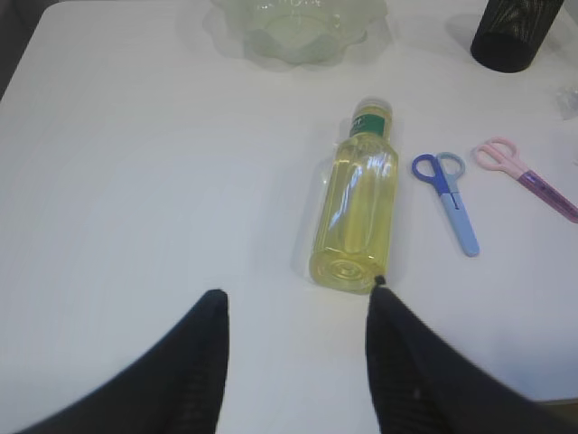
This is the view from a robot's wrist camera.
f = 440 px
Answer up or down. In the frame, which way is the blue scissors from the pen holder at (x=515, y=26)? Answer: down
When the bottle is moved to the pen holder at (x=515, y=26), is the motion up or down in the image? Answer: up
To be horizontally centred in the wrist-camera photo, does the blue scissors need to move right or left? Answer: left
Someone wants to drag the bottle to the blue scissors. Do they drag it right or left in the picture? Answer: right
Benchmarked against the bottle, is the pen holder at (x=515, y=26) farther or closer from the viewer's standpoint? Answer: farther
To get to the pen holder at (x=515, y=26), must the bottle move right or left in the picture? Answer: right
